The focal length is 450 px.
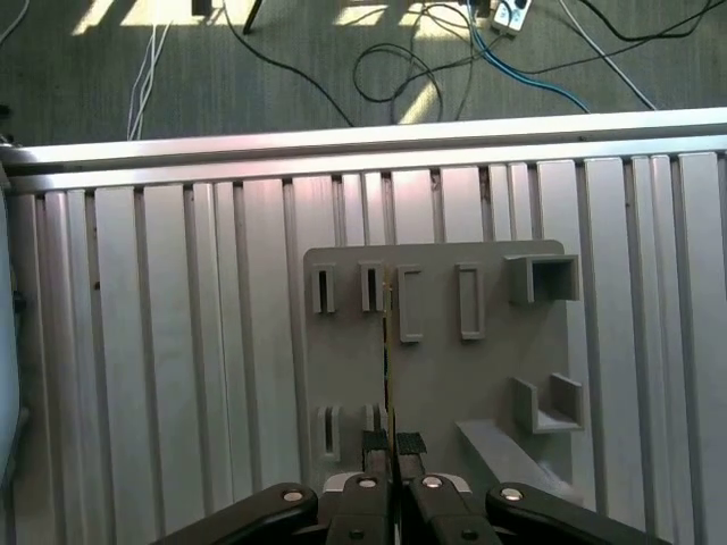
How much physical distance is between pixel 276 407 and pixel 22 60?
1.37 metres

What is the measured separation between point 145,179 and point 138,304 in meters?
0.10

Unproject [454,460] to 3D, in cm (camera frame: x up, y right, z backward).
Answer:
(-14.4, 7.4, -35.6)

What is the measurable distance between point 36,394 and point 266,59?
1091mm

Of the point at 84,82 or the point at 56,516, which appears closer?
the point at 56,516

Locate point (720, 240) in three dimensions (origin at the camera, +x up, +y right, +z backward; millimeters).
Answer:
(32, 295, -366)

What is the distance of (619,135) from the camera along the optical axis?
14.47 inches

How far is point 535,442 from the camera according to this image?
35.7cm

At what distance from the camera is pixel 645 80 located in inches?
48.32

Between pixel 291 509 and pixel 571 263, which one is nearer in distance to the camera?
pixel 291 509

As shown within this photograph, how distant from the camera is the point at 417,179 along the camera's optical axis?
1.187 ft

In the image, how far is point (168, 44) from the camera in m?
1.20

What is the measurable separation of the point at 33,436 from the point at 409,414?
29.9cm

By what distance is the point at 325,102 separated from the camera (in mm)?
1204

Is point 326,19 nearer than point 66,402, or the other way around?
point 66,402

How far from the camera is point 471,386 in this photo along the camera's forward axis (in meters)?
0.35

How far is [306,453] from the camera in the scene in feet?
1.17

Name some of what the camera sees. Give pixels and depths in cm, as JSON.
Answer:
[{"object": "grey holder tray", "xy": [477, 376], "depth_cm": 35.4}]
